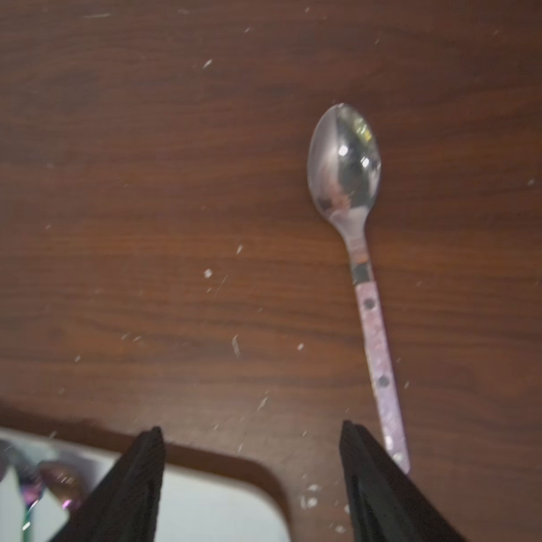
the pink-handled spoon @ (364, 262) lateral offset - Right 76mm
the pink-handled spoon @ (364, 262) range from camera - 185mm
the tray @ (217, 506) left-right offset - Left 14mm
gripper line to the pink-handled spoon @ (364, 262), vertical (wrist cam) - Up 10mm
range to the tray @ (217, 506) - 212mm
